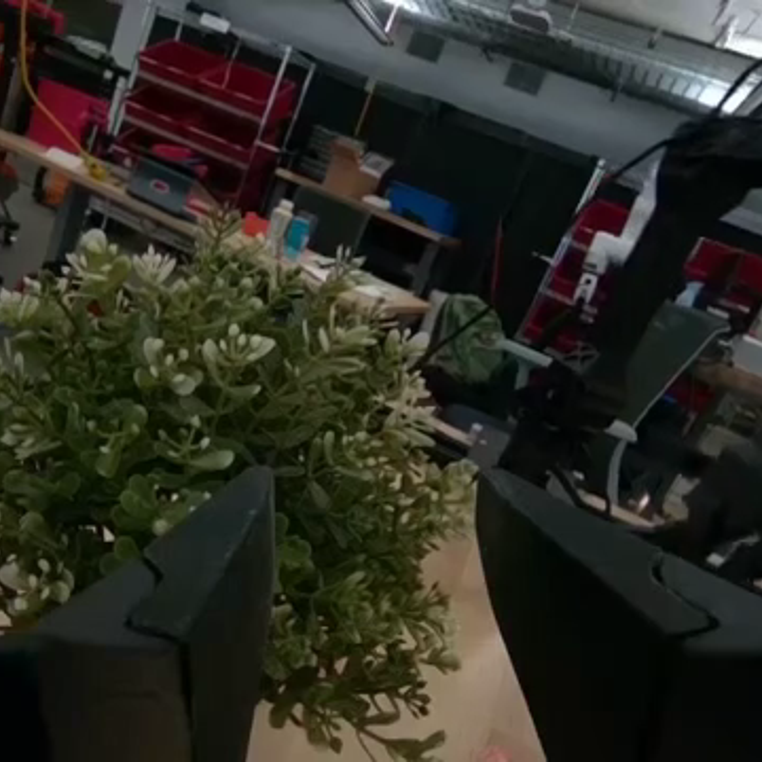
The gripper needs to line up with the plant; what side-to-side move does that take?

Left by 4.7 cm

13 cm forward along the gripper axis — would that still leave it short of the plant? Yes or no?

No

